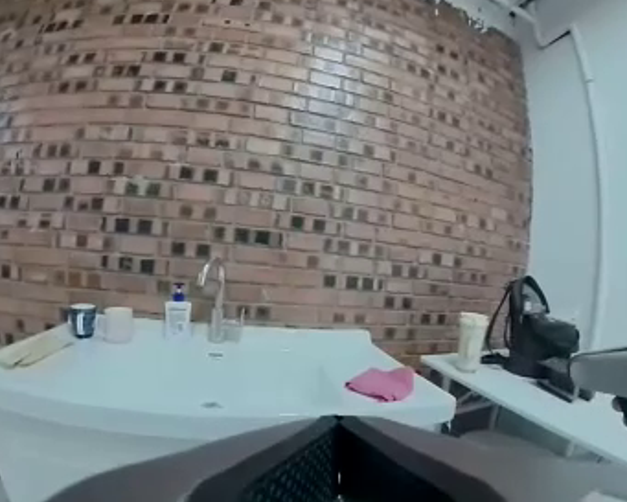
The image puts the surface at (168, 131) at a depth of 849 millimetres.
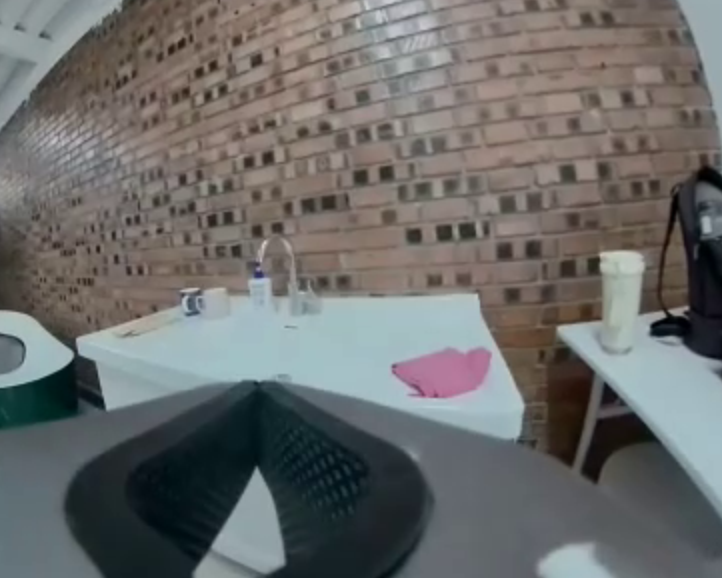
The image puts the surface at (183, 111) at a depth of 902 millimetres.
